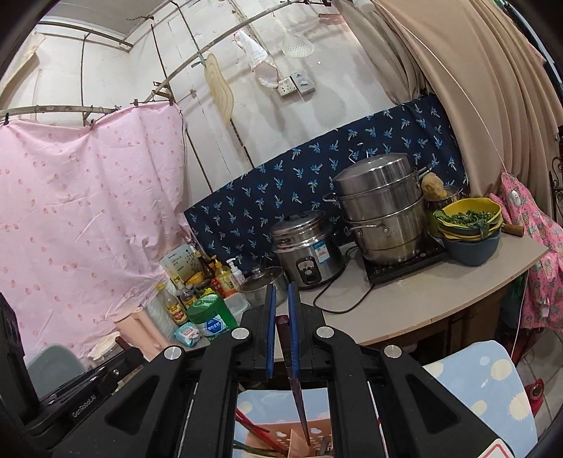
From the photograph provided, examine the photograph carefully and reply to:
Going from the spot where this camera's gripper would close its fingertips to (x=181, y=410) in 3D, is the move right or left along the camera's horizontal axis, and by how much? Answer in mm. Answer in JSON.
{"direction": "left", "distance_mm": 35}

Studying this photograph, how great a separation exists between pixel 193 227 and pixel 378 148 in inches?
41.35

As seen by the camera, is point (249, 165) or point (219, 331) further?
point (249, 165)

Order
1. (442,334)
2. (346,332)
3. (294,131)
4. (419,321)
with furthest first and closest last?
(294,131)
(442,334)
(346,332)
(419,321)

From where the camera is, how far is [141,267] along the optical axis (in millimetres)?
821

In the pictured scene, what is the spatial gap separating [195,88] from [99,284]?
3.768 feet

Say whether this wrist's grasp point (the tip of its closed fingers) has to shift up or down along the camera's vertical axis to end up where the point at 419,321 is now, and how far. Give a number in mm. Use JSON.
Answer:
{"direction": "down", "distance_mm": 169}

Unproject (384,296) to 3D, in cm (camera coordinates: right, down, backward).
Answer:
(30.3, 17.7, -58.9)

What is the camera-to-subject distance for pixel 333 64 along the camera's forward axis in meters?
0.843

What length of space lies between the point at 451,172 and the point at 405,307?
631mm

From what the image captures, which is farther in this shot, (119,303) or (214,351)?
(119,303)

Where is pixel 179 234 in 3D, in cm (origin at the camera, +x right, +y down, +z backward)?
(-57.0, -1.2, -110.6)

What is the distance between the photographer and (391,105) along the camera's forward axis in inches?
33.76

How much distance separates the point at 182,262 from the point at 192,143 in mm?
685

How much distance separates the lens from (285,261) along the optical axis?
0.816 m

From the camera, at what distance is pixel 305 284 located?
79.9cm

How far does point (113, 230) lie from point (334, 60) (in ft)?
4.331

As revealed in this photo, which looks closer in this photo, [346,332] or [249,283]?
[346,332]

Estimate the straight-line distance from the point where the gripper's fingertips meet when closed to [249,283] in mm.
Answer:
728

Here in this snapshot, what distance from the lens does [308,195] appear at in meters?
0.975

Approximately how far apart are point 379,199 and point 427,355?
2.063ft

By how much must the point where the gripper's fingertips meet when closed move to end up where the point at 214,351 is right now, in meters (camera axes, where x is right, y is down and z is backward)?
(-0.025, 0.004, 0.063)

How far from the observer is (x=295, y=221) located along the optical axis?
796 mm

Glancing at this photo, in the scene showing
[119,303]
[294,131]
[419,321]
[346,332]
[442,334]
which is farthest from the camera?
[294,131]

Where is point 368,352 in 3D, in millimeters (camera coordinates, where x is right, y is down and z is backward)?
(33, 45, -71)

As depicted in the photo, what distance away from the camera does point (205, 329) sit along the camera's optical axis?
23.10 inches

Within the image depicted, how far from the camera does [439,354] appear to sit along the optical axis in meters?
0.593
